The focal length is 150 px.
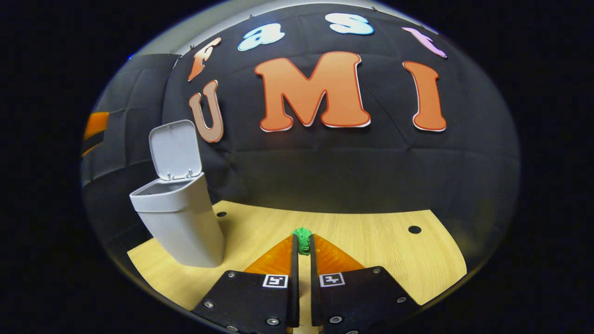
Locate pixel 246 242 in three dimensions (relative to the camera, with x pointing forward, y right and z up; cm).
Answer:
(43.2, -17.3, -27.6)

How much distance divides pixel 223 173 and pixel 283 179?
31.9cm

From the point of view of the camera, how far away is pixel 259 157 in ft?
1.851

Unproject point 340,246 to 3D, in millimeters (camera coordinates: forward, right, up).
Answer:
(390, 135, -264)

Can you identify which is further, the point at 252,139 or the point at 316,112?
the point at 252,139

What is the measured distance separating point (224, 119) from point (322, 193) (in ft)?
1.744

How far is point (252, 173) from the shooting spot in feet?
1.999

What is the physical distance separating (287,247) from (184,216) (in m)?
0.259

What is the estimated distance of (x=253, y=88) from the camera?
450 mm

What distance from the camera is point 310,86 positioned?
0.392 m

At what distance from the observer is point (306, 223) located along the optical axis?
1.754ft

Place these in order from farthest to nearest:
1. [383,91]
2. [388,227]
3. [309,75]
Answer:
[388,227] → [309,75] → [383,91]

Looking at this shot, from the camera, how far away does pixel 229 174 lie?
0.657 m

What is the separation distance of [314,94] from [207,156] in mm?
601

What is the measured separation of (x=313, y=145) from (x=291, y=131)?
9.2 centimetres

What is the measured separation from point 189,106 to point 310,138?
0.691m

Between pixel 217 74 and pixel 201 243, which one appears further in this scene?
pixel 217 74

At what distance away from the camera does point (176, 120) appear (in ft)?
2.101

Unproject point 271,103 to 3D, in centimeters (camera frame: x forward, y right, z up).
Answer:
(45.3, -8.8, 26.4)

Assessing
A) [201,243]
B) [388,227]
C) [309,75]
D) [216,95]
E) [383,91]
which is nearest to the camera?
[201,243]

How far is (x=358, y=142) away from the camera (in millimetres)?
432

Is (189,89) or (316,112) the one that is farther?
(189,89)

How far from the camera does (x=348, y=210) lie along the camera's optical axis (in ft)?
1.834
